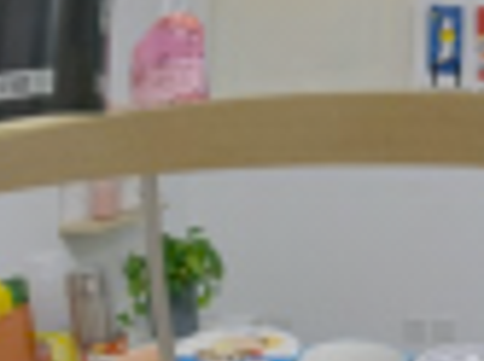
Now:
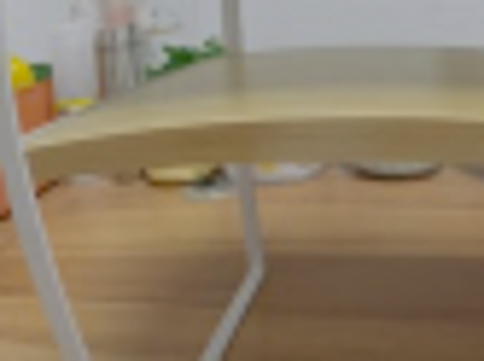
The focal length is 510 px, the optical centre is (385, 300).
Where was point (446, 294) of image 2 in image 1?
out of view
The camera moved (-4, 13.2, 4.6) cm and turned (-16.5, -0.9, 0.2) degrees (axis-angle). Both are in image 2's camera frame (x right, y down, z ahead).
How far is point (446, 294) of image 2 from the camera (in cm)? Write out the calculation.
Same point in image 1: out of view, so can't triangulate
Depth ≈ 34.2 cm
